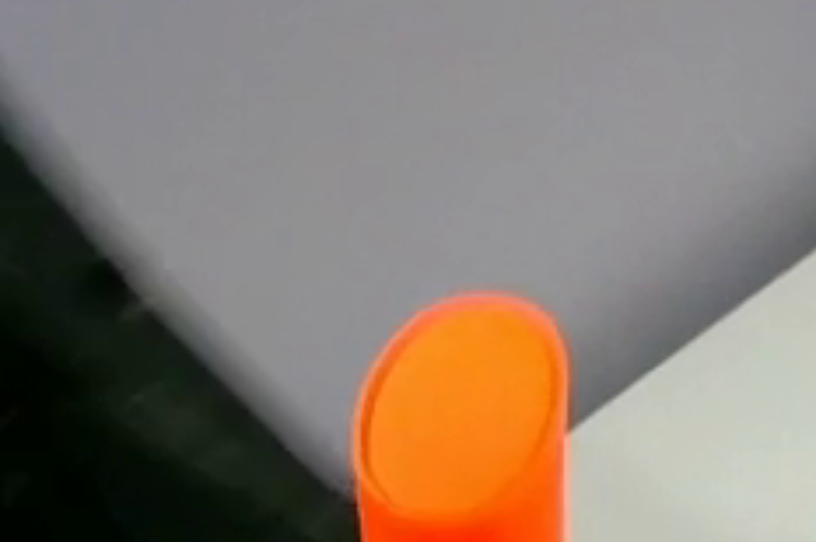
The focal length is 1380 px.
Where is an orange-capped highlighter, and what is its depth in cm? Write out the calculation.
Location: (467, 400)
Edges: (363, 541), (562, 538)
Size in the image = √((562 - 363)² + (541 - 538)²) = 199 px
Real size ≈ 1.7 cm
Depth = focal length × real size / size in the image = 1380 × 1.7 / 199 = 11.8 cm
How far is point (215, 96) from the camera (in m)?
0.706
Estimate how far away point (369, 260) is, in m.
0.786
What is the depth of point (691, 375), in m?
0.839
